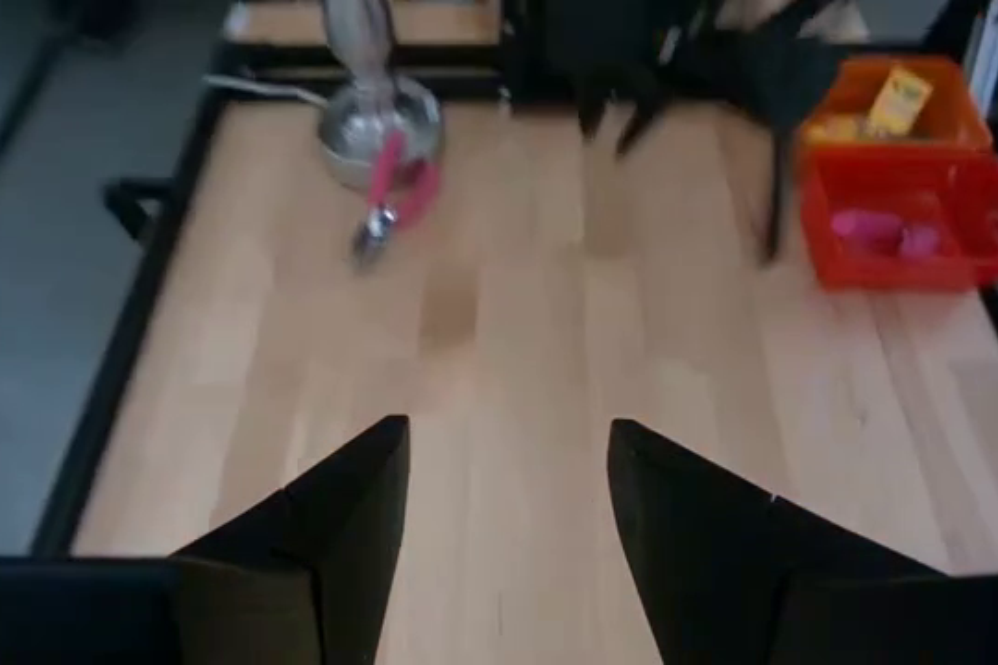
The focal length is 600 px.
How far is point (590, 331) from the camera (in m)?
0.505
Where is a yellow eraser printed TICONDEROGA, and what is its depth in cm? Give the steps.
Pixel: (908, 89)
Endpoints: (877, 96), (917, 117)
Apparent span = √((917 − 877)² + (117 − 96)²) = 45 px
Actual span ≈ 4.0 cm
Distance = focal length × actual span ÷ apparent span = 600 × 4.0 ÷ 45 = 53.3 cm
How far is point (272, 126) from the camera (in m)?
0.652
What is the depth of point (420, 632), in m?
0.398
